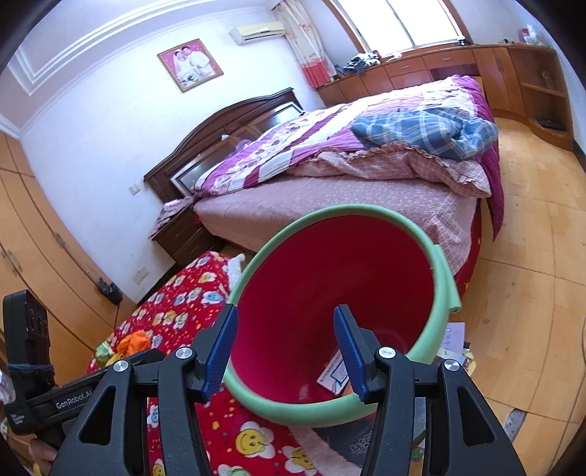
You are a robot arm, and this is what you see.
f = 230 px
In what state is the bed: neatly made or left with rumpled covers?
Left with rumpled covers
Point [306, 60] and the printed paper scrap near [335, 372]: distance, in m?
It's about 3.57 metres.
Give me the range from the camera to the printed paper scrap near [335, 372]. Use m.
The depth is 0.34 metres.
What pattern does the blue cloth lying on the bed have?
A plaid check pattern
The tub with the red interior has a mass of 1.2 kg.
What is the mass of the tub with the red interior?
1.2 kg
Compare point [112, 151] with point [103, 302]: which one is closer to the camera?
Point [103, 302], by the look of it.
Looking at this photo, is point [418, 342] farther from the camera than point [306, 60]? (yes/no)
no
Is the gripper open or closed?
The gripper is open.
